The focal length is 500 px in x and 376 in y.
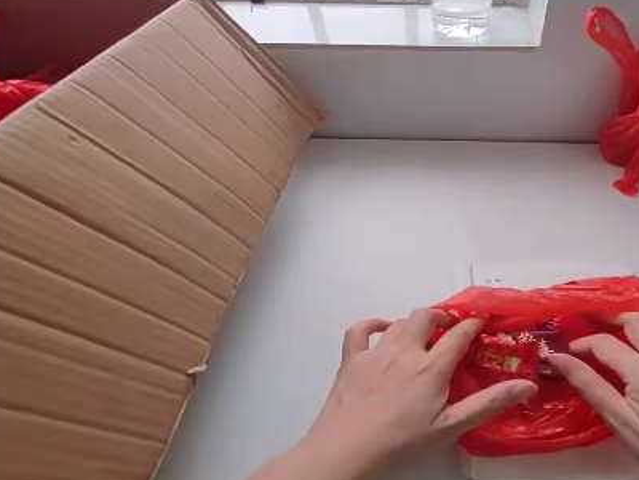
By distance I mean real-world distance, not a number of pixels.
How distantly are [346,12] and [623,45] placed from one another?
366 mm

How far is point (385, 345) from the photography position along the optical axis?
35.2 cm

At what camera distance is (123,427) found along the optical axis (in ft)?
1.04

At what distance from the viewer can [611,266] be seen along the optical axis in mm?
514

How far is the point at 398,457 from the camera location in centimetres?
29.1

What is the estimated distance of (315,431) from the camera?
0.31 m

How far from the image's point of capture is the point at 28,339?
0.969 feet

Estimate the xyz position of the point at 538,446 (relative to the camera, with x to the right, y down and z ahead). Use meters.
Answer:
(0.137, 0.170, 0.311)

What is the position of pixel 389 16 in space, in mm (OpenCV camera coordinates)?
(88, -388, 622)

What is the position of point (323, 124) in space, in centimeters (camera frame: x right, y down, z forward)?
(0.6, -17.2, 56.6)

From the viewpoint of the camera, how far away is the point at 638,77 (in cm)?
41.9

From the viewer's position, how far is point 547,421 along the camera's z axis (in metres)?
0.32

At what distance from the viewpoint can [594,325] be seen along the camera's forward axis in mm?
342

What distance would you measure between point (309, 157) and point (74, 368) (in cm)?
35.6
